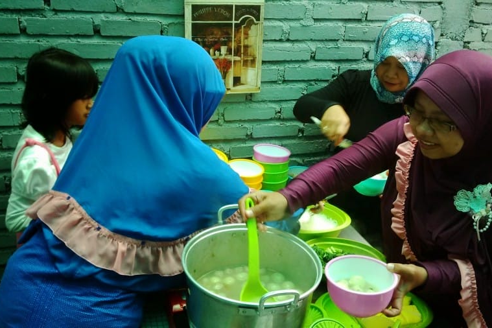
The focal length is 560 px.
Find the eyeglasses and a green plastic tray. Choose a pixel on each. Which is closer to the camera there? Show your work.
Eyeglasses: at (430, 121), depth ≈ 120.9 cm
Green plastic tray: at (348, 246), depth ≈ 154.5 cm
Comparison: 120.9 < 154.5
Closer to the camera: eyeglasses
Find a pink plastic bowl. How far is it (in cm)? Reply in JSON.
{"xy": [369, 275], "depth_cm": 124.6}
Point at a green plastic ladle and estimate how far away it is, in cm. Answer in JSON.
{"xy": [253, 262], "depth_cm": 116.1}
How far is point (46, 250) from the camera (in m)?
1.240
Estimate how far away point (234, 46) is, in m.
1.921
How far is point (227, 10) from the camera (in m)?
1.858
